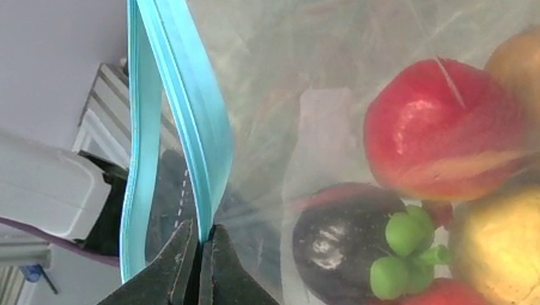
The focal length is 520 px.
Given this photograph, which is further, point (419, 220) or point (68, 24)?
point (68, 24)

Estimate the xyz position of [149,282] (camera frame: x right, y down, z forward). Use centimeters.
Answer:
(-2.2, 2.4, 9.4)

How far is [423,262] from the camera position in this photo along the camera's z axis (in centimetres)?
24.8

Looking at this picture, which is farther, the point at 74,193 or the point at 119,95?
the point at 119,95

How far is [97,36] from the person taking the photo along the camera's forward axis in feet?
2.156

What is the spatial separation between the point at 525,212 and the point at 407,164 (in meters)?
0.058

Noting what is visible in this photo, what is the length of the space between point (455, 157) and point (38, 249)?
654 mm

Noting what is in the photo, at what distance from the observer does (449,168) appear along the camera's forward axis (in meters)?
0.255

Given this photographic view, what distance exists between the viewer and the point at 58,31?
0.620m

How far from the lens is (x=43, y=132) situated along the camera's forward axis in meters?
0.682

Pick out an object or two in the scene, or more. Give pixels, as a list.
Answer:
- zipper (168, 37)
- bag (281, 25)

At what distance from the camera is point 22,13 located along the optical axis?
582 millimetres

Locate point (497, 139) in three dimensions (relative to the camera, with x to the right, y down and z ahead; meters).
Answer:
(0.107, -0.006, 0.256)

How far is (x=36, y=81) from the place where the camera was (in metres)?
0.638

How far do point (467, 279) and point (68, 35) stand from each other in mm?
553

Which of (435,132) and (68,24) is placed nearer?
(435,132)

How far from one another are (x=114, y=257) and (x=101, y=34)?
1.196 ft

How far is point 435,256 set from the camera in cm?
25.0
